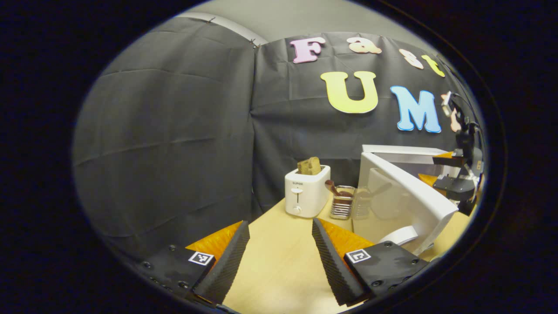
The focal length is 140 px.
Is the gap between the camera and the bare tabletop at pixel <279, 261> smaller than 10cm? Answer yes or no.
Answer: no
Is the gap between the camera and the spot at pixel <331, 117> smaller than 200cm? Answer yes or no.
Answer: yes
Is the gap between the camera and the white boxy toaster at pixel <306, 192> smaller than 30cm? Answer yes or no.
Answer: no
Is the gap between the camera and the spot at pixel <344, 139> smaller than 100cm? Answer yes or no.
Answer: yes
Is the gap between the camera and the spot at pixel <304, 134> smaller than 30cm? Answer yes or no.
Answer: no
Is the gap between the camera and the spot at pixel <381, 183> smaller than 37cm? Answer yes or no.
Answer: yes
